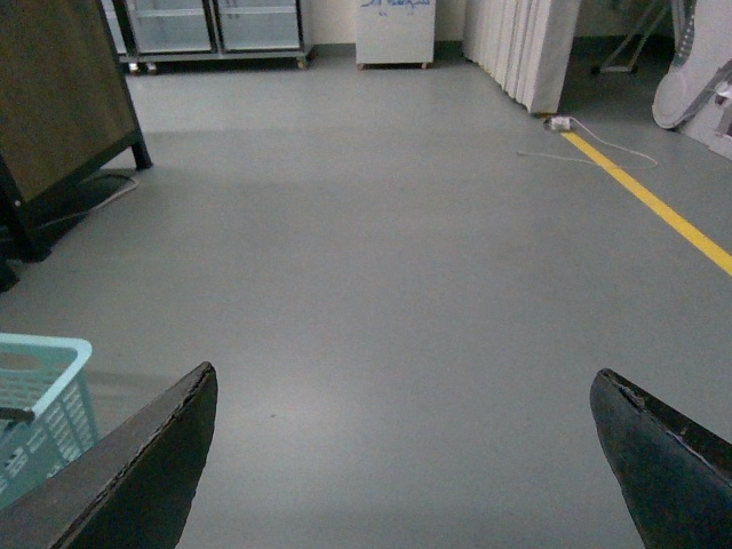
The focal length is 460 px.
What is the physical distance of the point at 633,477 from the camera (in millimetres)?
86

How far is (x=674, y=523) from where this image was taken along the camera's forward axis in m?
0.08

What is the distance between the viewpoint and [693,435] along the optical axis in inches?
3.00

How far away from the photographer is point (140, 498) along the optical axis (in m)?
0.07

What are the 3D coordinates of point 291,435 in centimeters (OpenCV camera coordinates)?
(-11.8, 24.5, 71.7)

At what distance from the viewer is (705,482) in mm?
70

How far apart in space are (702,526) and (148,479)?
0.09 metres

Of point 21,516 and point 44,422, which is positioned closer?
point 21,516

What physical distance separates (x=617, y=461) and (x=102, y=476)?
93mm

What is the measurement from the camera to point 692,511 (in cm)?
7.3

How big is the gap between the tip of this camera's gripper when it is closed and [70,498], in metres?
0.06

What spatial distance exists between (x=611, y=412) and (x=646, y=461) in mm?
12

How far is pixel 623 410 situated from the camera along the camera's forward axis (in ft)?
0.29

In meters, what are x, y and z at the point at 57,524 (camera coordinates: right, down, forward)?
(-0.040, 0.031, 0.058)

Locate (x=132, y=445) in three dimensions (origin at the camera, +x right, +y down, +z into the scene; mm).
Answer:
(-37, 26, 72)

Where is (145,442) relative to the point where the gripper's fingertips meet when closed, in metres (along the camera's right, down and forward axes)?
(-0.043, 0.004, -0.027)

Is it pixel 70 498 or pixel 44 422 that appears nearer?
pixel 70 498

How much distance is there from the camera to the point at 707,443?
0.07 m

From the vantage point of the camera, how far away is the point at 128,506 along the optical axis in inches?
2.69

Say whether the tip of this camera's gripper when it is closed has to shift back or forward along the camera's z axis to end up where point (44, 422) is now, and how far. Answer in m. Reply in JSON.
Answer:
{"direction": "forward", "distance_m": 0.424}
